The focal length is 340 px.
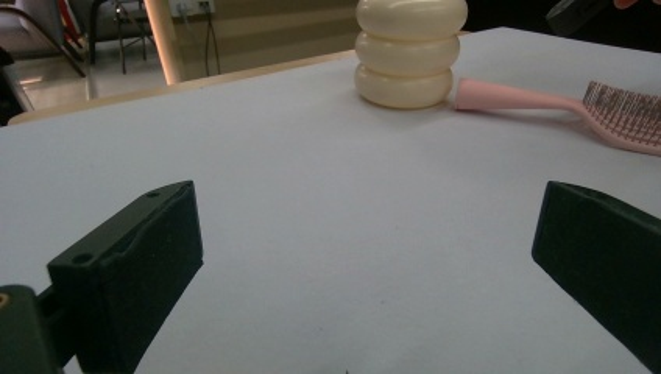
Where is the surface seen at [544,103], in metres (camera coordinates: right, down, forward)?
(0.194, -0.076, 0.304)

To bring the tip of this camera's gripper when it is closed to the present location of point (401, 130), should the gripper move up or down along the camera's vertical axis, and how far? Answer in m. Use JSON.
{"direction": "up", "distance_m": 0.054}

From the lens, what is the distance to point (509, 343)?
143 mm

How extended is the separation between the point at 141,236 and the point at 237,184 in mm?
176

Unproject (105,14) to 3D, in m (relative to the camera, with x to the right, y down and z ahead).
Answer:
(-1.865, -1.428, 2.774)

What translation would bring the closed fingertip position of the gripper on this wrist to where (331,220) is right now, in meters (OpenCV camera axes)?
(-0.010, 0.018, 0.096)

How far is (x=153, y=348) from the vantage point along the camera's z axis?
14.2cm

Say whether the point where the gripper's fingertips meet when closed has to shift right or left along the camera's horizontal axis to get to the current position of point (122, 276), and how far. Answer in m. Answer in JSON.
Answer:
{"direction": "left", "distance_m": 0.047}

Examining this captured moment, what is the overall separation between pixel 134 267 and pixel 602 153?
33.0 centimetres

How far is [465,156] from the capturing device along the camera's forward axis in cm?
26.8

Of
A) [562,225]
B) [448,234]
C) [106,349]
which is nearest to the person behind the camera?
[106,349]

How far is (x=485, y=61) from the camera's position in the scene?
18.72 inches

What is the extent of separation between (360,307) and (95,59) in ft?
12.685

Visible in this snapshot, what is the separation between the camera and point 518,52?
1.666 ft

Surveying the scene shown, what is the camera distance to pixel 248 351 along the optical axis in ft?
0.462

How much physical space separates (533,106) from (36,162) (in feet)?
1.392

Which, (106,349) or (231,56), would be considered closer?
(106,349)

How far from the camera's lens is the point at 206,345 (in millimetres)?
143

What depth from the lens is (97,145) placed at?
28.6 centimetres

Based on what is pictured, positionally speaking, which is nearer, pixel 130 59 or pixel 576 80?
pixel 576 80

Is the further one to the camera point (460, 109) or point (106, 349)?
point (460, 109)

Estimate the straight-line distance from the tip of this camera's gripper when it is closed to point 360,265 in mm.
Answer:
78

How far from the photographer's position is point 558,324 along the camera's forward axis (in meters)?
0.149

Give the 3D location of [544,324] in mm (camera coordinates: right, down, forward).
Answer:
(95, 61, 149)

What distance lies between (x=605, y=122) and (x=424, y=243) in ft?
0.727

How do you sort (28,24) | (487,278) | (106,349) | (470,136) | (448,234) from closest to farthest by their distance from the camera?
1. (106,349)
2. (487,278)
3. (448,234)
4. (470,136)
5. (28,24)

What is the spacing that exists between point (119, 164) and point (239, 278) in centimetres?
16.1
